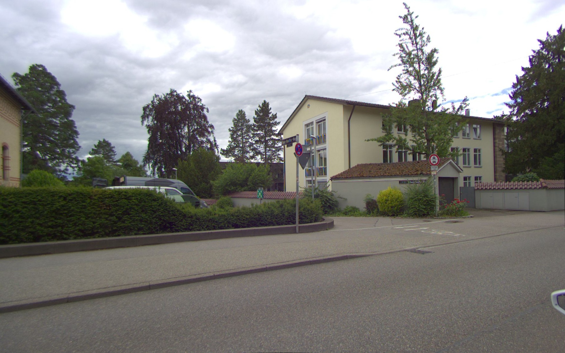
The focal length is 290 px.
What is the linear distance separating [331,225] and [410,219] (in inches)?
181

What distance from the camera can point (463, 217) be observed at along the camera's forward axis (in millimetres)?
13863

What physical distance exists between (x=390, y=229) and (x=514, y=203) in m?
13.3

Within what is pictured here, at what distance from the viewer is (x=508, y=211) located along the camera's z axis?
16.2 meters

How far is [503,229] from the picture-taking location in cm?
1056

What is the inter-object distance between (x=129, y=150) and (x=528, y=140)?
7669cm

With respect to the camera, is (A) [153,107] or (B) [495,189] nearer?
(B) [495,189]

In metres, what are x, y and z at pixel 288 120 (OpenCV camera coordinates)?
(0.48, -6.60, 34.12)

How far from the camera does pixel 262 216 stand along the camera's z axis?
927 centimetres

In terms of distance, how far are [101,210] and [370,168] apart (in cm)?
1663

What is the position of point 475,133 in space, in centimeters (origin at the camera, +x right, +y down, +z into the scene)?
(2164, -489, 3287)

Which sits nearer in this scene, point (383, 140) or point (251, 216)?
point (251, 216)

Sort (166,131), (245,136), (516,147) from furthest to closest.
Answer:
(245,136)
(166,131)
(516,147)

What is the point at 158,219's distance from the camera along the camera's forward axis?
25.4 feet

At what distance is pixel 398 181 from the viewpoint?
1673 cm

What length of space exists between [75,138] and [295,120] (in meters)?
44.0

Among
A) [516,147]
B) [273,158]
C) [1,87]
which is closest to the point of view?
[1,87]

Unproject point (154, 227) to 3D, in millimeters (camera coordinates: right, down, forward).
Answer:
(-3492, 1254, 7742)

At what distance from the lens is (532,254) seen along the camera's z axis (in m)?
6.53

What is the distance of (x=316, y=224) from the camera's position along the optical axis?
983 centimetres

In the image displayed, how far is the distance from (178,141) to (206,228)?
4629 cm

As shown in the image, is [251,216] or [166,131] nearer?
[251,216]

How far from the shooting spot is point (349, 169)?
20875mm
